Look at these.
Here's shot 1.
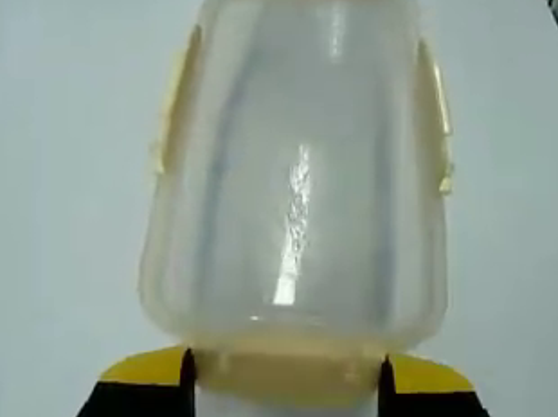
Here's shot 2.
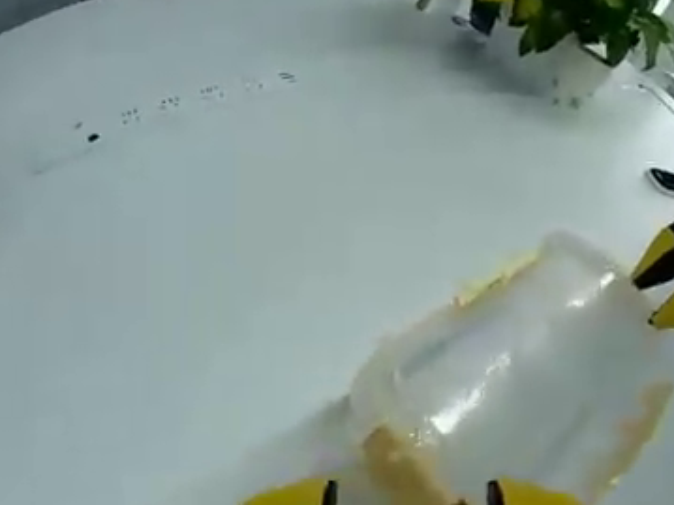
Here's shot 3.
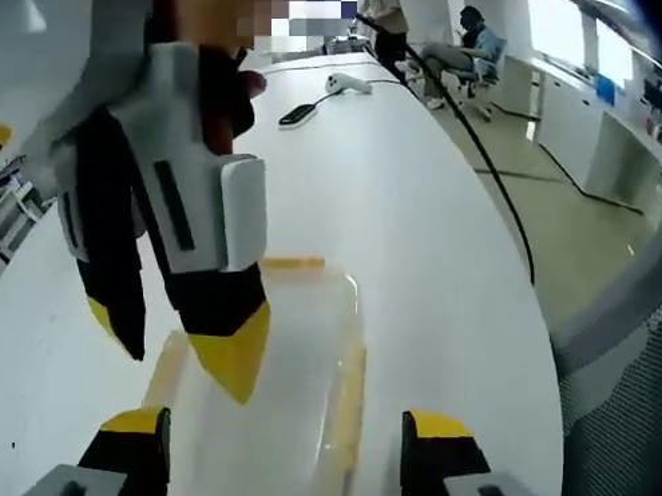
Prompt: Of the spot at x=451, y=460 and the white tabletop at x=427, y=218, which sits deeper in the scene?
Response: The white tabletop at x=427, y=218

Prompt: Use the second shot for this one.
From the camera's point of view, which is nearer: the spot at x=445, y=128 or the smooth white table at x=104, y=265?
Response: The smooth white table at x=104, y=265

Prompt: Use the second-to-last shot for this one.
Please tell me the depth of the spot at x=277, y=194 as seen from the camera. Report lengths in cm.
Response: 29 cm

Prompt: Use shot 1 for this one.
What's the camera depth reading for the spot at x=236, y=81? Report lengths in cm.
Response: 17 cm

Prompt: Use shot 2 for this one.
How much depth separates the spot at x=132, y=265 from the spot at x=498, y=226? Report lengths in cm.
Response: 8 cm

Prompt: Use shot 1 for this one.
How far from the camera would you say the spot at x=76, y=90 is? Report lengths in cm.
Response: 26 cm

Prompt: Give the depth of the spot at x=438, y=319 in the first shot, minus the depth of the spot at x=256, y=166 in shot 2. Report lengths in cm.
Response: -11 cm

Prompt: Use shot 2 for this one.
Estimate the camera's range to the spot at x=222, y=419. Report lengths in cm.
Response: 18 cm

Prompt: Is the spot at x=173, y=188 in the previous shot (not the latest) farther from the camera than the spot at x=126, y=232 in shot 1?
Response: Yes

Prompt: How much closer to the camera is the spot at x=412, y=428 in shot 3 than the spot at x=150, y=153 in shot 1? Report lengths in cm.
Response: 16 cm

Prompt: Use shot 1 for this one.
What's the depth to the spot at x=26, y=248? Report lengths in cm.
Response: 22 cm

